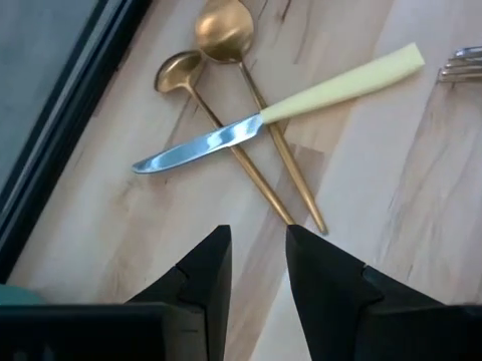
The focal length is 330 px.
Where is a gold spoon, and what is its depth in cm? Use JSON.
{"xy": [182, 68], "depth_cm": 27.8}
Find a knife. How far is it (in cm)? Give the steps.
Pixel: (381, 73)
Endpoints: (149, 173), (421, 55)
Apparent size = sqrt((421 - 149)**2 + (173 - 55)**2) = 296 px
Physical size ~ 21.0 cm
Depth = focal length * physical size / apparent size = 330 * 21.0 / 296 = 23.4 cm
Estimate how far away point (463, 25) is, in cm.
21.4
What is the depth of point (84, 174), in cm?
29.6
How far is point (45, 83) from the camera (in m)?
1.713
